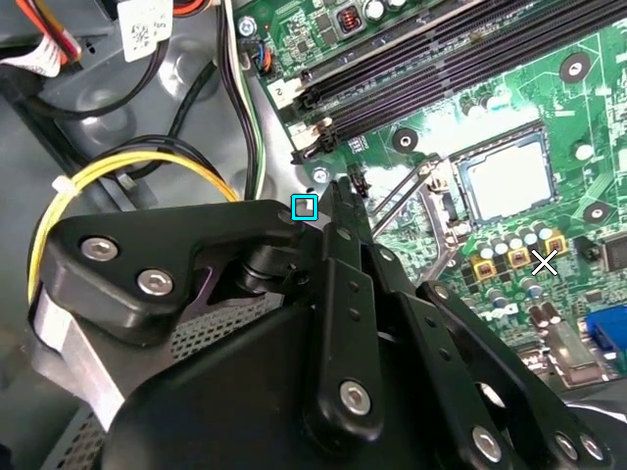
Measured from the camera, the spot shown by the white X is 21.2cm away.
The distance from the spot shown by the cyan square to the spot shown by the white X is 13.6cm.
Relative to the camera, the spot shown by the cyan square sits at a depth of 21.4cm.
